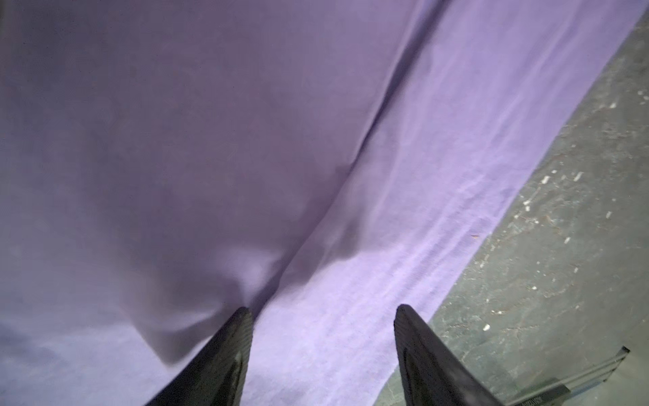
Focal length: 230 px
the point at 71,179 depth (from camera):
6.8 centimeters
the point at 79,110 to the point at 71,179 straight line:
2.0 centimeters
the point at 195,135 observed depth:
7.5 centimeters
